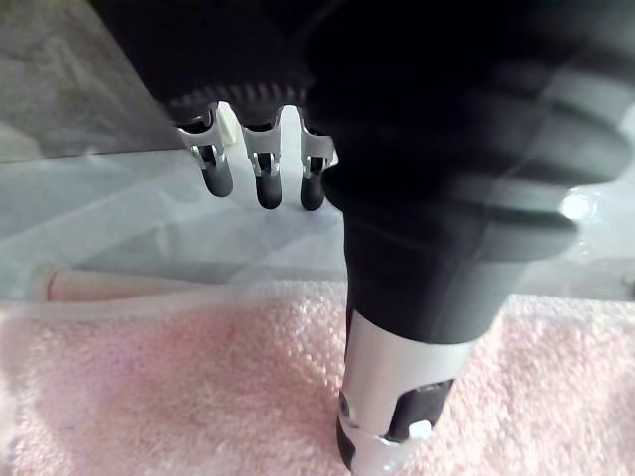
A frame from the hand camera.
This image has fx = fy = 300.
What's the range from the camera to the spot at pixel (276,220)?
5.2 inches
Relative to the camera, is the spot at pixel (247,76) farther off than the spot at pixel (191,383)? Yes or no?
No
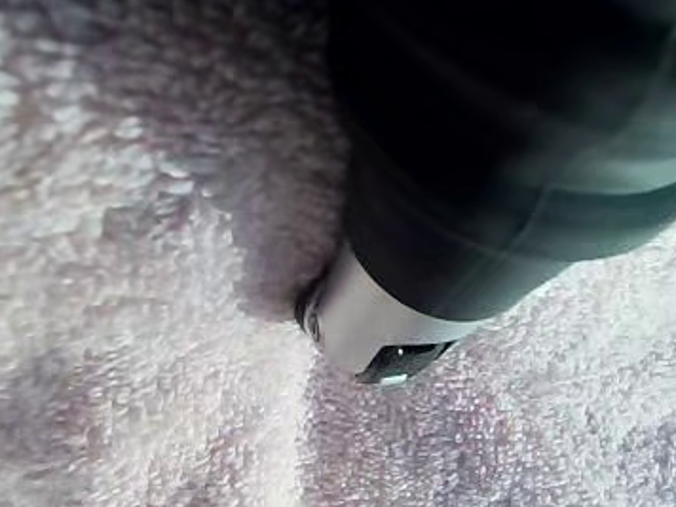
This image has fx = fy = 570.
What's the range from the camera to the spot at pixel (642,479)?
5.7 inches
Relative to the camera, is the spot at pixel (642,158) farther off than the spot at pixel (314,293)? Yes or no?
No
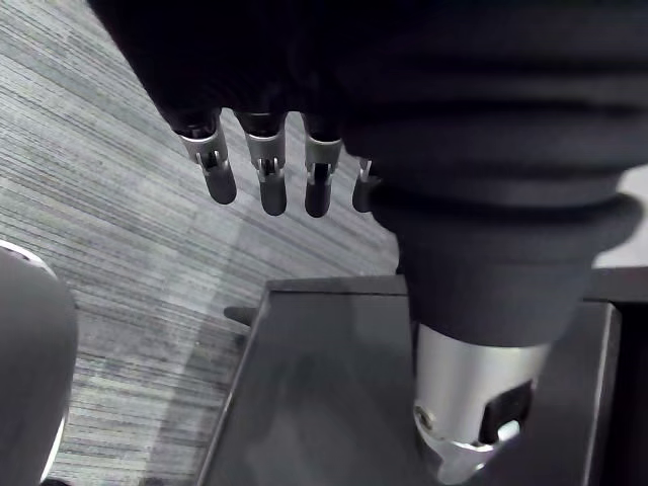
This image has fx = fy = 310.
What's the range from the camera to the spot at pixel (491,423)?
3.2 inches
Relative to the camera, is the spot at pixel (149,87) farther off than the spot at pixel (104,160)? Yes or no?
No
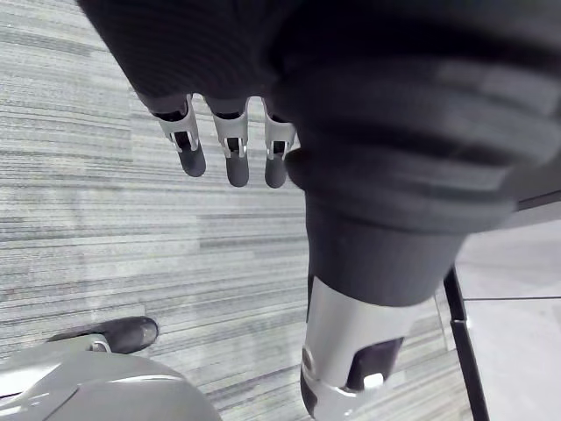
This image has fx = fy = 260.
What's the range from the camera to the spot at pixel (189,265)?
24.7 inches
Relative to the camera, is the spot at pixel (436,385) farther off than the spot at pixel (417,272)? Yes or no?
Yes
